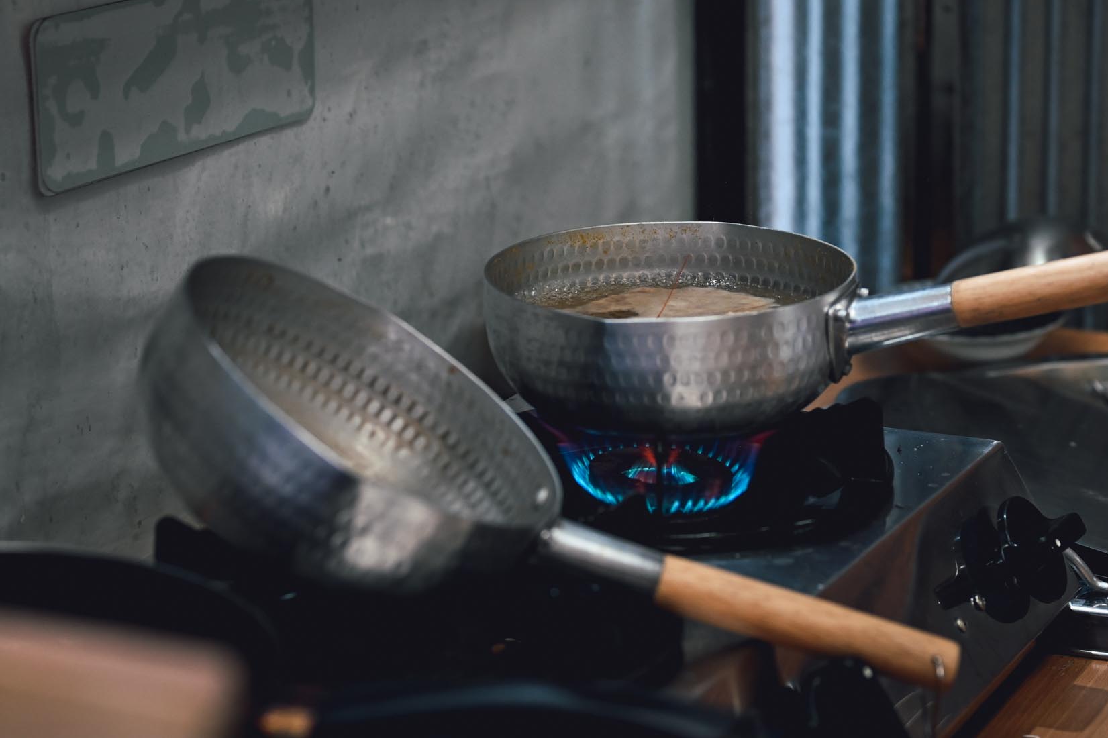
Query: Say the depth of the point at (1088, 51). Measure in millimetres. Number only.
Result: 1801
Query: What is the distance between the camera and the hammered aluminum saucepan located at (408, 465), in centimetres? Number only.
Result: 101.8
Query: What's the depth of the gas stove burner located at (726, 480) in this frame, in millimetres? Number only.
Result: 1096
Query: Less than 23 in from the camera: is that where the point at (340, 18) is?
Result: no
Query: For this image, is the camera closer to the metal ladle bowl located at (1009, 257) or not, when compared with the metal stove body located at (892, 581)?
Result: no
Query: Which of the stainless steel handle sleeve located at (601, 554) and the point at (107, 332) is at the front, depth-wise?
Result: stainless steel handle sleeve located at (601, 554)
